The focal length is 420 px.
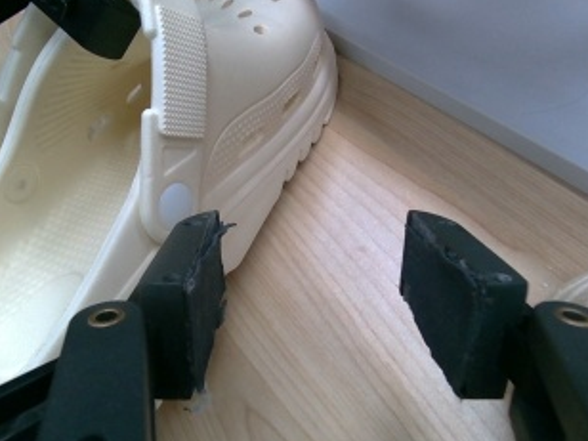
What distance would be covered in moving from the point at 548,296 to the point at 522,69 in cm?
11.5

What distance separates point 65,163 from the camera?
184 mm

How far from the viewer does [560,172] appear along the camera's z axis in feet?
0.610

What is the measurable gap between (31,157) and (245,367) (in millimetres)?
128

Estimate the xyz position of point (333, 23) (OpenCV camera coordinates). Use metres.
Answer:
(0.025, -0.125, 0.263)

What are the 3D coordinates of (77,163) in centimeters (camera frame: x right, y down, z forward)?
(-10.1, -2.7, 18.9)

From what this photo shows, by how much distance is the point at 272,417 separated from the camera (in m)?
0.164

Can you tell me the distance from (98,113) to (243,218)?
0.281ft

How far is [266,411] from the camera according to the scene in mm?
166

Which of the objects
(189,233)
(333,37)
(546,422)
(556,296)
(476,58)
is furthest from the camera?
(333,37)

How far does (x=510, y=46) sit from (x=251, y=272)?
17.8 cm

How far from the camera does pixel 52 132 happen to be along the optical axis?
0.175m

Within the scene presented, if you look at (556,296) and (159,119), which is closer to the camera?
(159,119)

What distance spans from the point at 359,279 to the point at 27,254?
0.471 ft

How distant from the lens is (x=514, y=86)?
0.674 feet

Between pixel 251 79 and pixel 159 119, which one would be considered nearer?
pixel 159 119

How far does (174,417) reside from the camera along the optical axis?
17.2 centimetres

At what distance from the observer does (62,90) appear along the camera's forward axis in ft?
0.557

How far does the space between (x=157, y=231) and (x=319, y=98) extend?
126 mm

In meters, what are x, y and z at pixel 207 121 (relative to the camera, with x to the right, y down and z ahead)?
(-0.030, -0.034, 0.142)

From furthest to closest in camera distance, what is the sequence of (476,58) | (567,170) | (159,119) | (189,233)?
(476,58) → (567,170) → (159,119) → (189,233)

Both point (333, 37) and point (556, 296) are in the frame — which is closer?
point (556, 296)

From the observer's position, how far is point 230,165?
0.163 metres
